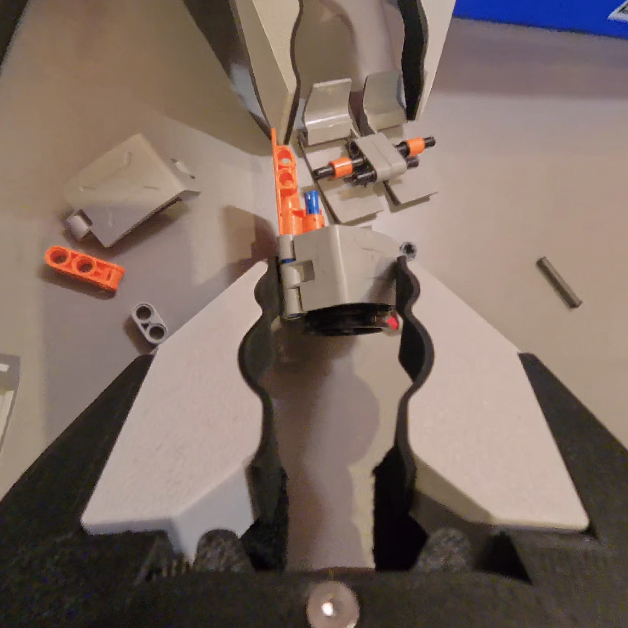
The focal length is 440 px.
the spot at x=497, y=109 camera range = 0.235 metres
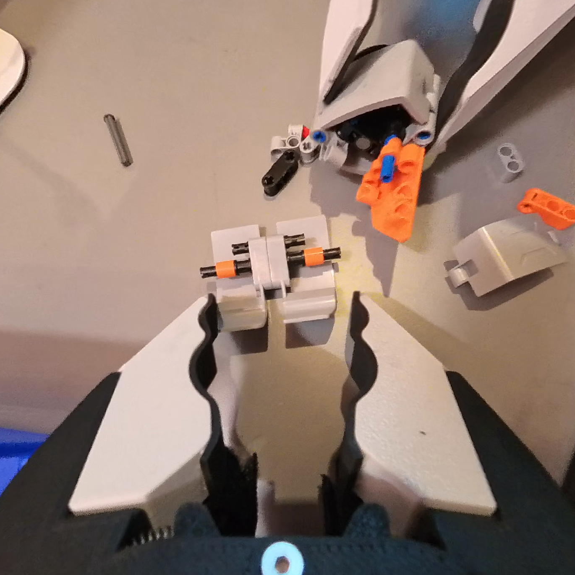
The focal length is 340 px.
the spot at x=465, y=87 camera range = 0.128 metres
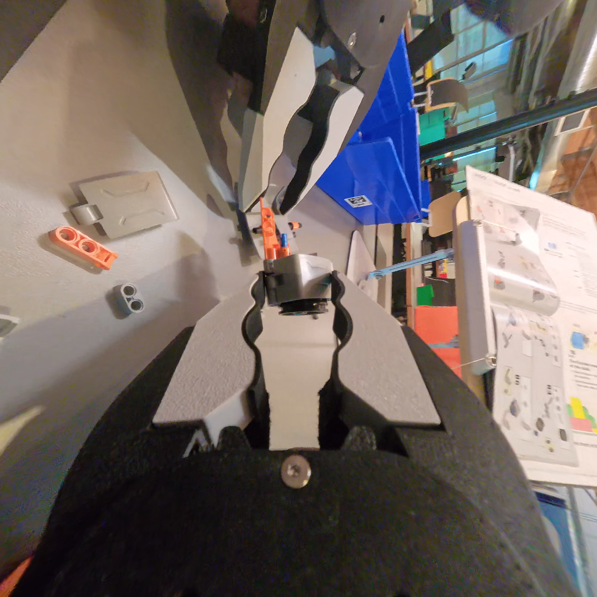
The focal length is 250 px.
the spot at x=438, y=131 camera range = 2.635 metres
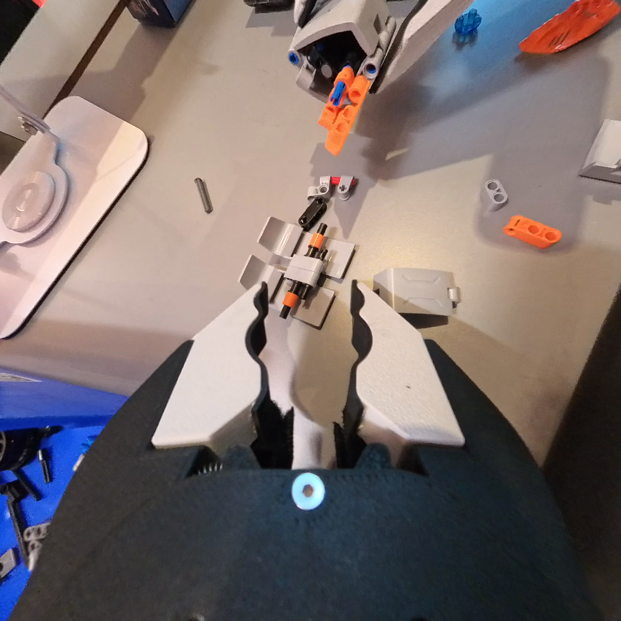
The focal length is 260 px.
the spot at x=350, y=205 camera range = 0.172 metres
